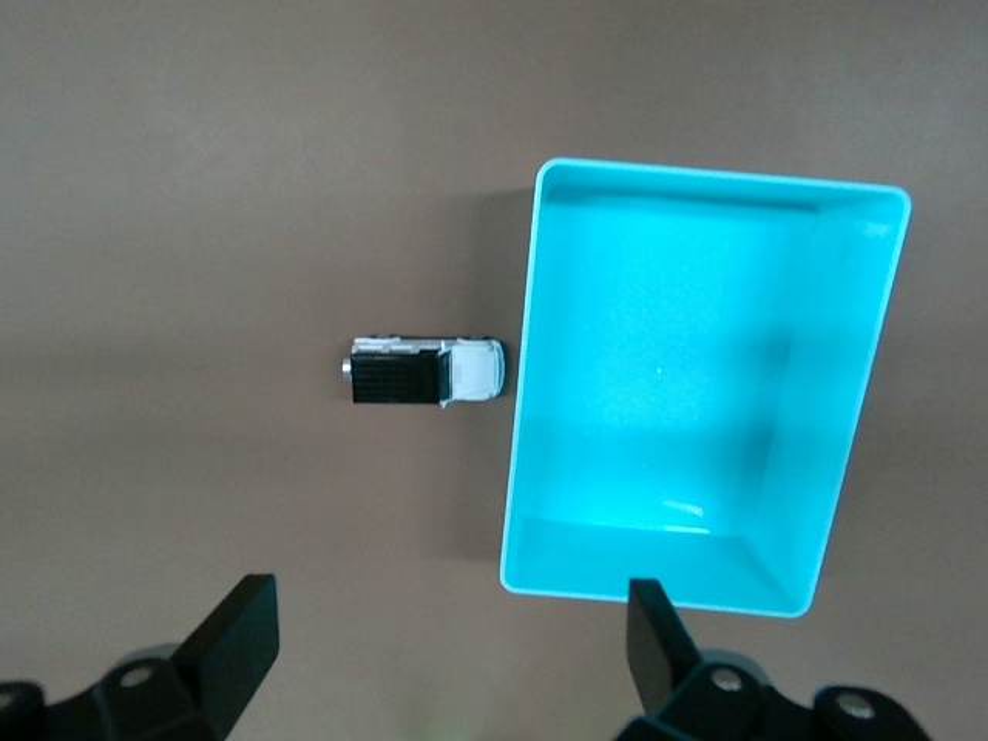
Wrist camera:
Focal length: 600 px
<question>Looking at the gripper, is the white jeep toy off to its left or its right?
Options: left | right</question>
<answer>left</answer>
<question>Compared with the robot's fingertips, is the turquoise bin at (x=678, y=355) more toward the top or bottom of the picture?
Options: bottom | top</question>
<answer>top</answer>
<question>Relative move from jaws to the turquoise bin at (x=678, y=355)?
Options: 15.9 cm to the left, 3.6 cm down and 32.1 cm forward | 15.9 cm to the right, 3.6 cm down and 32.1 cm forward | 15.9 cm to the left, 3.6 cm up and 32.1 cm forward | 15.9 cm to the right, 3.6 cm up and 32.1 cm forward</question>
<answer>15.9 cm to the right, 3.6 cm up and 32.1 cm forward</answer>
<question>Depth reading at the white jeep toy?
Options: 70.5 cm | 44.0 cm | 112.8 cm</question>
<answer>44.0 cm</answer>
